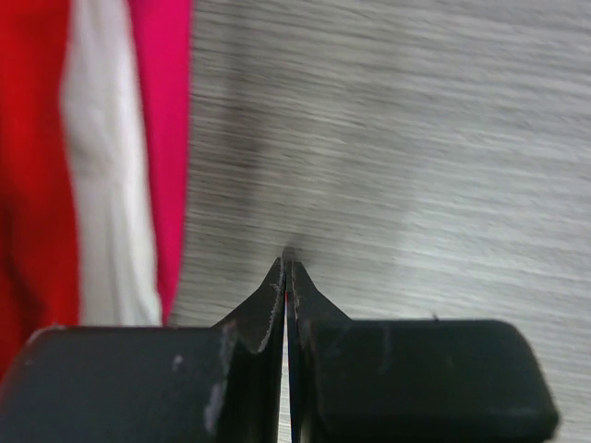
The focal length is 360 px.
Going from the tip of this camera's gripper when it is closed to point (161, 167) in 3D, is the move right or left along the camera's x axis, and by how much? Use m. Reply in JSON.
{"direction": "left", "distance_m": 0.047}

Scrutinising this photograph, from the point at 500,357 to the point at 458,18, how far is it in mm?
121

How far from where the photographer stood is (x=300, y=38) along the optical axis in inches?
4.81

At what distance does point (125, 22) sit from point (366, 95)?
84mm

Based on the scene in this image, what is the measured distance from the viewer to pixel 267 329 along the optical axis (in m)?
0.079

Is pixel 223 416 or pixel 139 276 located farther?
pixel 139 276

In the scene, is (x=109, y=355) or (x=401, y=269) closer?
(x=109, y=355)

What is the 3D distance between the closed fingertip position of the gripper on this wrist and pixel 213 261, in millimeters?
32

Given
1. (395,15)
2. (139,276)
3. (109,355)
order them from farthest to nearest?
(139,276)
(395,15)
(109,355)

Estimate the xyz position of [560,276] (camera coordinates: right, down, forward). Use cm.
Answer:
(10.6, 2.1, 14.4)

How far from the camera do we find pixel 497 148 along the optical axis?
0.130 m

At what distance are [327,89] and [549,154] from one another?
0.083 meters

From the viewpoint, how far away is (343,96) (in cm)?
12.8

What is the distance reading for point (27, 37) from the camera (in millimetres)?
121

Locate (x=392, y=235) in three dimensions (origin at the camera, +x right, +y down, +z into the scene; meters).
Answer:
(0.038, 0.005, 0.144)

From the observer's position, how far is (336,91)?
0.418ft

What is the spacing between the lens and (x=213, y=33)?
0.124 metres

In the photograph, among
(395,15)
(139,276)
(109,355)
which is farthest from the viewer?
(139,276)

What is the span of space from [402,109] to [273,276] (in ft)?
0.243

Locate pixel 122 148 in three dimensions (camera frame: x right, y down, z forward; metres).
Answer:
(-0.061, -0.026, 0.126)

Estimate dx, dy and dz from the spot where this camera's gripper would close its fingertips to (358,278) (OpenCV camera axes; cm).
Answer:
(2.9, 0.5, 0.2)

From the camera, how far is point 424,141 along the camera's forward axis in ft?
0.429

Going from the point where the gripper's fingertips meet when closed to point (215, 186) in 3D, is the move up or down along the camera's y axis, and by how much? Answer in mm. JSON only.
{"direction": "up", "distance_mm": 33}

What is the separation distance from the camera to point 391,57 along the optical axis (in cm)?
12.2

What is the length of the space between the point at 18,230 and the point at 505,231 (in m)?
0.190

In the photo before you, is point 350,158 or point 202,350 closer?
point 202,350

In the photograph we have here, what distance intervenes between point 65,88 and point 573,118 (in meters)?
0.176
